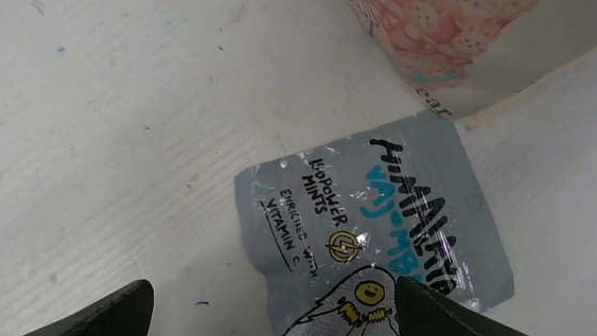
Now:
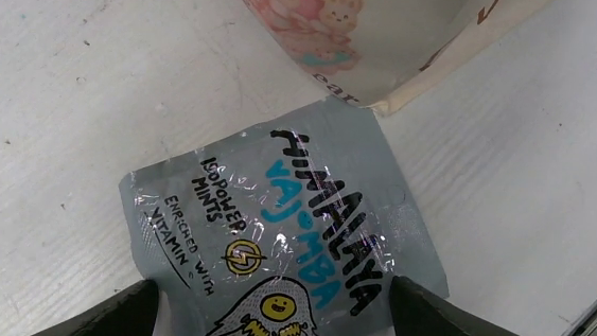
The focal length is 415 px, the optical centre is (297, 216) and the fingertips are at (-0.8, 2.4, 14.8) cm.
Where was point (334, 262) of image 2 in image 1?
[418, 257]
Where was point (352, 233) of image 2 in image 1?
[435, 233]
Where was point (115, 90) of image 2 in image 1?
[241, 91]
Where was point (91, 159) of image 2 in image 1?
[216, 148]
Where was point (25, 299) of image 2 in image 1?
[151, 264]
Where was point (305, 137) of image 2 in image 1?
[399, 146]
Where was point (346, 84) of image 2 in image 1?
[445, 99]
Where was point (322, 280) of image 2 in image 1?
[408, 272]
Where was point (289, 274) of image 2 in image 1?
[380, 265]
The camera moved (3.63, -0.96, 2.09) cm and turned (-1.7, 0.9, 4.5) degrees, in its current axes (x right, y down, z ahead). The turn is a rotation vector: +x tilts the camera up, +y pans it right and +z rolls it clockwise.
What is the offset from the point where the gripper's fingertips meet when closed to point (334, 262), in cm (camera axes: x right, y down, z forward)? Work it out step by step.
Same point in image 1: (418, 257)
Lens distortion: small
Corrected for the turn = (418, 257) rotated by (1.7, -0.9, -4.5) degrees = (413, 235)
Disparity in x = 413 - 334 = 79 px
Pixels from centre = 413 - 297 = 116 px
Depth = (focal length * move right - pixels from centre * move ahead) / disparity = (415 * 3.63 - 116 * 2.09) / 79 = (1506.45 - 242.44) / 79 = 1264.01 / 79 = 16.0 cm
Right of the camera = (x - centre x) * depth / focal length = (334 - 297) * 16.0 / 415 = 1.4 cm
Down from the camera = (y - centre y) * depth / focal length = (262 - 216) * 16.0 / 415 = 1.8 cm
From the fingertips = (right, down, depth) - fingertips = (1.4, 1.8, 16.0) - (-0.8, 2.4, 14.8) = (2.2, -0.6, 1.2) cm
Between the fingers? maybe
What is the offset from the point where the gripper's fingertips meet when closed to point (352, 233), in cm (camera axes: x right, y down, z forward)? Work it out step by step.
Same point in image 1: (435, 233)
Lens distortion: small
Corrected for the turn = (435, 233) rotated by (1.7, -0.9, -4.5) degrees = (428, 210)
Disparity in x = 428 - 352 = 76 px
Pixels from centre = 428 - 297 = 131 px
Depth = (focal length * move right - pixels from centre * move ahead) / disparity = (415 * 3.63 - 131 * 2.09) / 76 = (1506.45 - 273.79) / 76 = 1232.66 / 76 = 16.2 cm
Right of the camera = (x - centre x) * depth / focal length = (352 - 297) * 16.2 / 415 = 2.1 cm
Down from the camera = (y - centre y) * depth / focal length = (233 - 216) * 16.2 / 415 = 0.7 cm
From the fingertips = (right, down, depth) - fingertips = (2.1, 0.7, 16.2) - (-0.8, 2.4, 14.8) = (2.9, -1.7, 1.4) cm
Between the fingers? no
